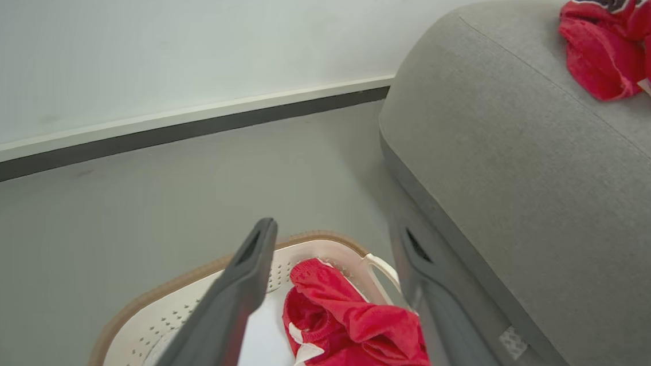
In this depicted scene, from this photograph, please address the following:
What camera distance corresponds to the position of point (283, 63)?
591 millimetres

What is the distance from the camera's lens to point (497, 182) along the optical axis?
1.178 ft

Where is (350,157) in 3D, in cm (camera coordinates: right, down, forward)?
(5.9, -5.9, 65.6)

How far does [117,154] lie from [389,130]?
53.3 cm

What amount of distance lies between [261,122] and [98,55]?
31.8cm

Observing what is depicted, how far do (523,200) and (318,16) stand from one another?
0.477m

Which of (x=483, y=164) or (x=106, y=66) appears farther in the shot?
(x=106, y=66)

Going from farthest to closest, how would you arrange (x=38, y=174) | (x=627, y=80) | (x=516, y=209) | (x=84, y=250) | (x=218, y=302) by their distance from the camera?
(x=38, y=174), (x=84, y=250), (x=516, y=209), (x=627, y=80), (x=218, y=302)

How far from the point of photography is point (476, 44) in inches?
14.63

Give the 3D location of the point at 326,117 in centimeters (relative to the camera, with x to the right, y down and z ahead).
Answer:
(0.3, -16.7, 73.0)

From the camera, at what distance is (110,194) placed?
493mm

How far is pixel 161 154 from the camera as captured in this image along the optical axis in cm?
56.7

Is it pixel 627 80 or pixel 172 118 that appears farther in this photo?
pixel 172 118

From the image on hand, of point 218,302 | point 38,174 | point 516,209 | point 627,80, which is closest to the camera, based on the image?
point 218,302

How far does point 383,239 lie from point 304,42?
16.60 inches

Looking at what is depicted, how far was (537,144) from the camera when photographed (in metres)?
0.317

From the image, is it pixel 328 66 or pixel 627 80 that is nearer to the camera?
pixel 627 80

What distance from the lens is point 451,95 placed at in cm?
39.5

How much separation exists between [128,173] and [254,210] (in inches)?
9.94

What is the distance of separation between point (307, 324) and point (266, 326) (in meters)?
0.062

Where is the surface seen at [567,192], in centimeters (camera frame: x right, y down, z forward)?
(26.6, 1.0, 29.6)

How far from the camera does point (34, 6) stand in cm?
34.4

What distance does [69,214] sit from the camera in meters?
0.455
